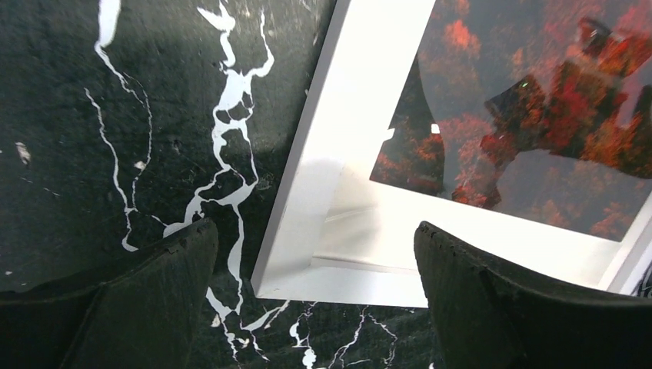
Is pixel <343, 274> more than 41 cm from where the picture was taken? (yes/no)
no
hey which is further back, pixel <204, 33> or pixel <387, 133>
pixel <387, 133>
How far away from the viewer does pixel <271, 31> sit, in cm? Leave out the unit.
13.2
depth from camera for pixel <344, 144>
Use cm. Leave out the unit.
14.8
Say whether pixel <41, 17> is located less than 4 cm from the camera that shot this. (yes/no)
no
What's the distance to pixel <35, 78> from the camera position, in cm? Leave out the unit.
11.1
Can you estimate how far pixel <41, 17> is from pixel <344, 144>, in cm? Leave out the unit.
11.6
